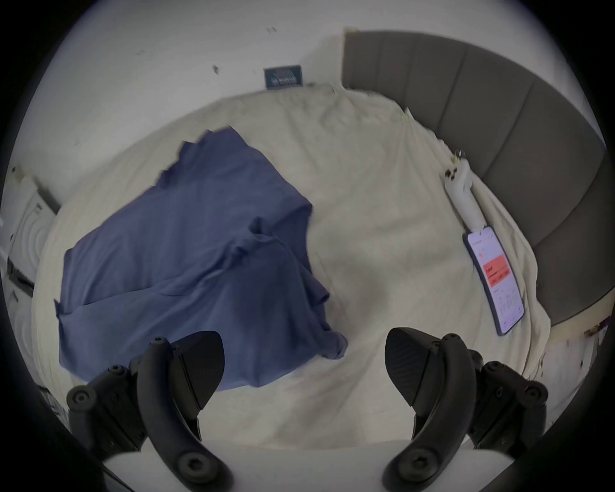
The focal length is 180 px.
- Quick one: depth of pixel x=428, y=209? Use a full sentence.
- Seen from the camera, pixel x=428, y=209 lies at a depth of 0.225 m.
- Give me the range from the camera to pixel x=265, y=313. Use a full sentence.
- Pixel x=265, y=313 has a depth from the camera of 0.166 m.
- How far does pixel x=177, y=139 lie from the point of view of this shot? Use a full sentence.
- As far as I can tell, pixel x=177, y=139 is 0.393 m from the camera.
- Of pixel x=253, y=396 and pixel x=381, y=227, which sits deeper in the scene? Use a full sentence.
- Given pixel x=253, y=396 and pixel x=381, y=227, the farther one from the lens is pixel x=381, y=227.
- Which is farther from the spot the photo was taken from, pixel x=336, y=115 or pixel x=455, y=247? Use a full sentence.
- Of pixel x=336, y=115 and pixel x=455, y=247, the more remote from the camera is pixel x=336, y=115.
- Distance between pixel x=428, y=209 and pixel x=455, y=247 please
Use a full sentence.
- Pixel x=428, y=209 and pixel x=455, y=247 are 0.067 m apart.
